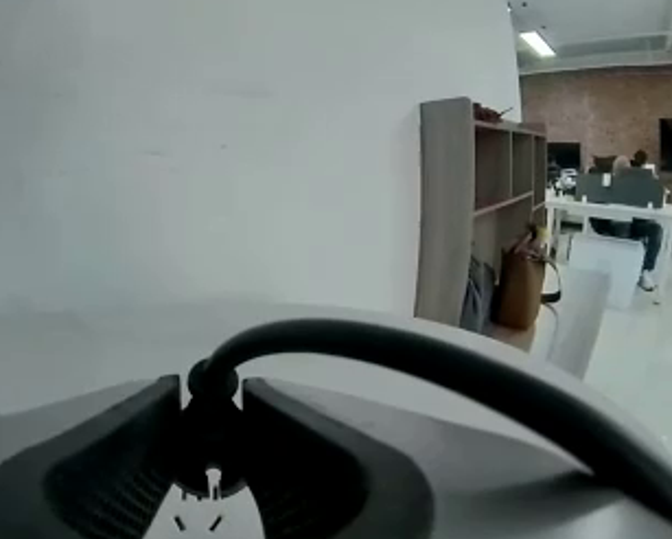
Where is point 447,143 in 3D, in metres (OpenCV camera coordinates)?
(0.289, -0.296, 0.816)

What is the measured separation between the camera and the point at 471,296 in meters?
0.904

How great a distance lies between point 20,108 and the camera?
246 mm

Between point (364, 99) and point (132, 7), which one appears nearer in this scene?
point (132, 7)

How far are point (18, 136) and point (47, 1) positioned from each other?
19.8 cm

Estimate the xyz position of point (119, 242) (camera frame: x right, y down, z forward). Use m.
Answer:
(-0.296, -0.030, 0.390)

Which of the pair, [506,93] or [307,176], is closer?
[307,176]

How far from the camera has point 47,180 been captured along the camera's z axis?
0.973 feet

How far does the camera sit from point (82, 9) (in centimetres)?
26.0

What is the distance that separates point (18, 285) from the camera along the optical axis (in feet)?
0.988

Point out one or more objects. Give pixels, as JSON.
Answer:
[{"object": "small black plug", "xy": [209, 419]}]

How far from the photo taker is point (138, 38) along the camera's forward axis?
1.081 feet

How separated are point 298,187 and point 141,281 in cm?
32.7

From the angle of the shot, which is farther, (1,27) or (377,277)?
(377,277)

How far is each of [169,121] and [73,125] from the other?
14.1 centimetres

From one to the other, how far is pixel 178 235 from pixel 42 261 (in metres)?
0.203

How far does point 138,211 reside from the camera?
0.400 metres

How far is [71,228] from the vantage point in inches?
13.23
